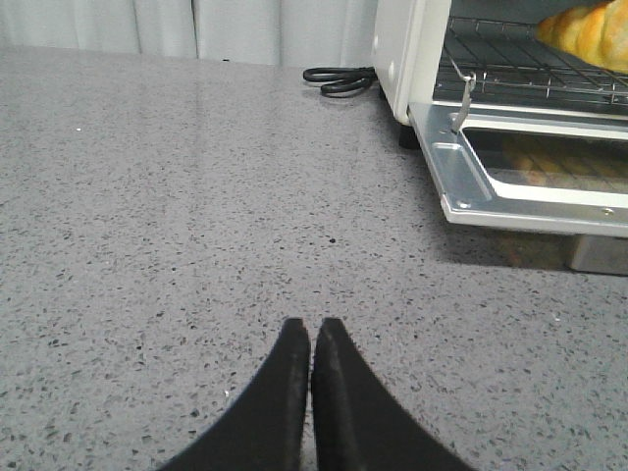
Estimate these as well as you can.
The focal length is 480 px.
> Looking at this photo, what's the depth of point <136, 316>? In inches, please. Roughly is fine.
8
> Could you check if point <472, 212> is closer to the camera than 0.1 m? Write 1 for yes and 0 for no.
0
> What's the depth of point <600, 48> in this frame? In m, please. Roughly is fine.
0.35
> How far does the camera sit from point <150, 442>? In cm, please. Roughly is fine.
16
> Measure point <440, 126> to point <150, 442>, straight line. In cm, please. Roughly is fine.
26
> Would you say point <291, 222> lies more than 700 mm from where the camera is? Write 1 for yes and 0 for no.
0
